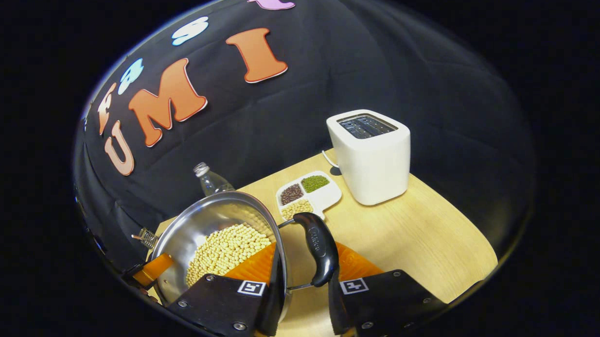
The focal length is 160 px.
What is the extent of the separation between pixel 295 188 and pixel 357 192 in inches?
7.71

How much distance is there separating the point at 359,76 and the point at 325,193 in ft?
1.871

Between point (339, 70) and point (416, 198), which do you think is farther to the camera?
point (339, 70)

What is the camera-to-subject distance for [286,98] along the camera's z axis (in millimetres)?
548

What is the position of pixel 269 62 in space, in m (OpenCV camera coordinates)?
(-0.115, -0.456, 0.453)

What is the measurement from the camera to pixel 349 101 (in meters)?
0.584

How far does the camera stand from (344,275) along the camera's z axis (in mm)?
71

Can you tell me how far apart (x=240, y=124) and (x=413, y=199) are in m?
0.614

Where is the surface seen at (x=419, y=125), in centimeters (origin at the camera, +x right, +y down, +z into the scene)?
(53.0, -22.3, 51.7)

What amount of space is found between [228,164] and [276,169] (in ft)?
0.708

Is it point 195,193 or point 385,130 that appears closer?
point 385,130

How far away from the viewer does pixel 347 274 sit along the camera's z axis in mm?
72

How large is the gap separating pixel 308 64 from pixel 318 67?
0.152 ft

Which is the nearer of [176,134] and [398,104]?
[176,134]

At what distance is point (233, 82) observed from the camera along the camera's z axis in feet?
1.513

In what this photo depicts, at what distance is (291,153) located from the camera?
0.666 m

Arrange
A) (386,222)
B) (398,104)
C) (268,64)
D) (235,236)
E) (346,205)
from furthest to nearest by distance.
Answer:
(398,104), (268,64), (346,205), (386,222), (235,236)

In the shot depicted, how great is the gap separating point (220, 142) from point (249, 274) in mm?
595

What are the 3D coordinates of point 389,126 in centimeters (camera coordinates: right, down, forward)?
(17.0, -9.2, 25.1)

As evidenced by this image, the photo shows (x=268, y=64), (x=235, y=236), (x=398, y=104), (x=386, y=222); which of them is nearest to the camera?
(x=235, y=236)

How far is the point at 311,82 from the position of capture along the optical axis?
53.3 centimetres

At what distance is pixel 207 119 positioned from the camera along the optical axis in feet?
1.628

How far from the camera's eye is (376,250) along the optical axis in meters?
0.209
